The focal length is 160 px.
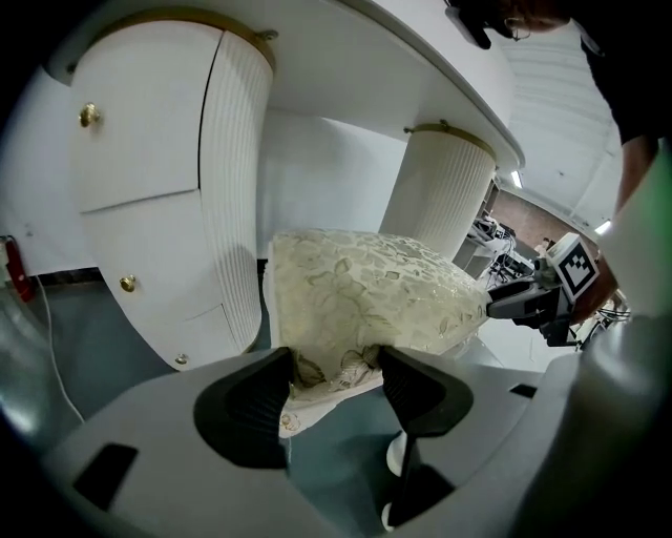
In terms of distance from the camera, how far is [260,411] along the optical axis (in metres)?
0.056

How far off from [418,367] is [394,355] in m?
0.018

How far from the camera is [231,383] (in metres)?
0.043

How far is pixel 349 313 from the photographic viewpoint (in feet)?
0.340

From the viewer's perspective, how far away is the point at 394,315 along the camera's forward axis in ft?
0.349

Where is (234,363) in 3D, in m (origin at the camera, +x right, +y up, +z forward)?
(-0.045, -0.041, 0.057)

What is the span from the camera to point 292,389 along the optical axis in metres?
0.094

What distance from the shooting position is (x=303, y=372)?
0.095 m

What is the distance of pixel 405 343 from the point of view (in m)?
0.099

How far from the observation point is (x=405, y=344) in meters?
0.099

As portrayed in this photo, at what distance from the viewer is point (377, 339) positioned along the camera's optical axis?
0.315 ft

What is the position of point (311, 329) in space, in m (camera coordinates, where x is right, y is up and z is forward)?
(-0.016, -0.038, 0.097)

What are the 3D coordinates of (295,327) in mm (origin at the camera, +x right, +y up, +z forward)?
(-27, -37, 98)
